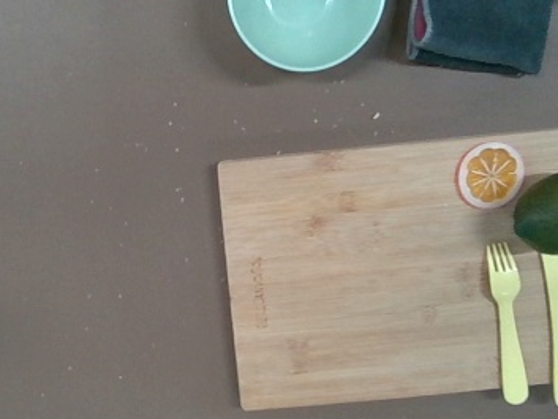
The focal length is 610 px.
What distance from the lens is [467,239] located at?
1.842 ft

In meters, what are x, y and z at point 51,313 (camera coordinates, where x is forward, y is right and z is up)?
(0.553, -0.214, -0.098)

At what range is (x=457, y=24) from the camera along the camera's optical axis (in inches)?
19.99

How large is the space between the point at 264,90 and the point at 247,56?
3.3 centimetres

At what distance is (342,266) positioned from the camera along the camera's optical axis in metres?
0.556

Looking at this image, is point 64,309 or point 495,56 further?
point 64,309

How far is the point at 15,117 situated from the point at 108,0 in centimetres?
13.0

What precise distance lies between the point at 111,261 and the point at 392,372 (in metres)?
0.281

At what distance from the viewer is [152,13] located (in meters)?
0.508

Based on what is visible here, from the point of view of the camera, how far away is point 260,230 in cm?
54.1

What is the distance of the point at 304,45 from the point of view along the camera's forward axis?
1.654ft

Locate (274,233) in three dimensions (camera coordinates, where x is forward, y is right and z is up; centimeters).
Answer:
(54.3, -0.5, -2.1)

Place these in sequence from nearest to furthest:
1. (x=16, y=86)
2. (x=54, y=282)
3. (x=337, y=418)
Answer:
(x=16, y=86), (x=54, y=282), (x=337, y=418)

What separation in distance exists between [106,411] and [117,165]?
24.3cm

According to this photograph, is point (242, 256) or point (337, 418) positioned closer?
point (242, 256)

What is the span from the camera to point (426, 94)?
545 millimetres

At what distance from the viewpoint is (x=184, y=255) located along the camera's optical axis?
1.817 ft

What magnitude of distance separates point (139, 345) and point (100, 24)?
0.294 meters

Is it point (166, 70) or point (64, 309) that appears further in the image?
point (64, 309)

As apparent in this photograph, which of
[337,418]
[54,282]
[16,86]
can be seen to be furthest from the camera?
[337,418]

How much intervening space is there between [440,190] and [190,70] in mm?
239

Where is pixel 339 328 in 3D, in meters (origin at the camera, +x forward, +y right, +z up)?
(0.569, 0.053, -0.108)

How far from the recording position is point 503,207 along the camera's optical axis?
1.832 feet
